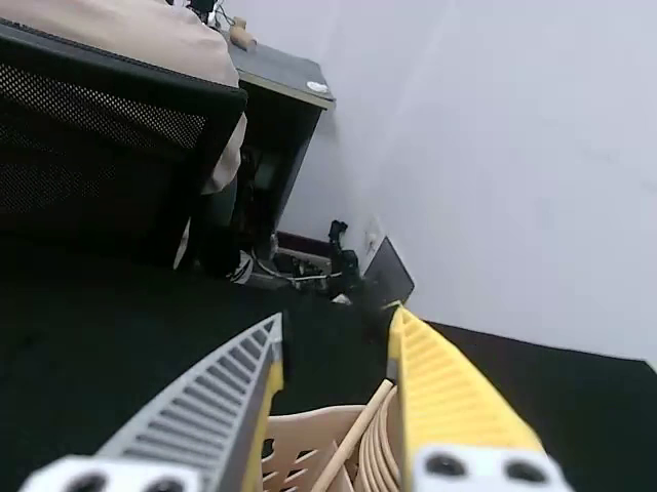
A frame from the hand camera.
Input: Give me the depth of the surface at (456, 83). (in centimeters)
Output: Roughly 143.8cm
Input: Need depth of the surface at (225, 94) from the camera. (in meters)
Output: Roughly 0.474m
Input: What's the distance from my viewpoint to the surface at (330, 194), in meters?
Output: Roughly 1.984m
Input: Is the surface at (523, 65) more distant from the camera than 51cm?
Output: Yes
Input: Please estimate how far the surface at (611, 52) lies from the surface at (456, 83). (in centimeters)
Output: Roughly 54.3cm
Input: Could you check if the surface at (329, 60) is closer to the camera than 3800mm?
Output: Yes
